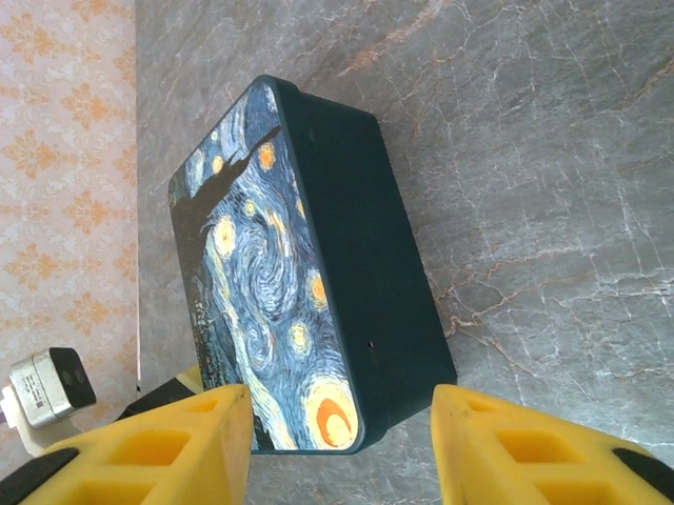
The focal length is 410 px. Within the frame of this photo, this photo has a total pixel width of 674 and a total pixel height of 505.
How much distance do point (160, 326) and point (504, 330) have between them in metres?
0.41

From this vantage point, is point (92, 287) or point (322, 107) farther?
point (92, 287)

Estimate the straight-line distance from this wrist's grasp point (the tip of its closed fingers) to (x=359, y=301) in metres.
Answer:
0.09

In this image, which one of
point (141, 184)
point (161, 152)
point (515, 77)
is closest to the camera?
point (515, 77)

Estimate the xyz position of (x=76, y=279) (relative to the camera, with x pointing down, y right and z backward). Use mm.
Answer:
(42, -363, -559)

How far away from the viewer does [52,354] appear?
249 millimetres

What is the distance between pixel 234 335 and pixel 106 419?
517mm

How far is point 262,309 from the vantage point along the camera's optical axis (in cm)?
19.9

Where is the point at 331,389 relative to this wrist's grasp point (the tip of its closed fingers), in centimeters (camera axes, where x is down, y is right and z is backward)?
(2.2, -0.4, -7.4)

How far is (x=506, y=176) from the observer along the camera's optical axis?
189mm

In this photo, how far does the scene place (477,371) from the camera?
202 millimetres

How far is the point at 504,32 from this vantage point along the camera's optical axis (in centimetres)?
18.7

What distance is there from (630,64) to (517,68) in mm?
44

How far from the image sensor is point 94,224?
570 millimetres

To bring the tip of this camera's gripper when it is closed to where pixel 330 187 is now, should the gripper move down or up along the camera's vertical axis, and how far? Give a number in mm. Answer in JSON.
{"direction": "up", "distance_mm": 63}

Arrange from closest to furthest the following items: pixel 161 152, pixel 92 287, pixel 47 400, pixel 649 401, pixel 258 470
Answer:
pixel 649 401, pixel 47 400, pixel 258 470, pixel 161 152, pixel 92 287

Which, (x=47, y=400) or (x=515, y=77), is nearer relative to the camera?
(x=515, y=77)

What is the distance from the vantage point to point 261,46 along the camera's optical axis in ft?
1.05

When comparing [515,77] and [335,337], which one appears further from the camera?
[515,77]

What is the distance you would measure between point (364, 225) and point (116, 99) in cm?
54.3

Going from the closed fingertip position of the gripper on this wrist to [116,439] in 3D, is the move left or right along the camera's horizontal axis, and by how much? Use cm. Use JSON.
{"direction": "left", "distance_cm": 3.7}

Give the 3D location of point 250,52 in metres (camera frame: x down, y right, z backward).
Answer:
(-0.159, -0.074, -0.331)

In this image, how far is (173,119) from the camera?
435mm

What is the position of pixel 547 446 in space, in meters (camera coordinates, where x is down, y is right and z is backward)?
(0.034, 0.035, -0.070)

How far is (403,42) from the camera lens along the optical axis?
0.23 m

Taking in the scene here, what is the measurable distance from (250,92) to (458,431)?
180 millimetres

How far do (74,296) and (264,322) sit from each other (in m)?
0.49
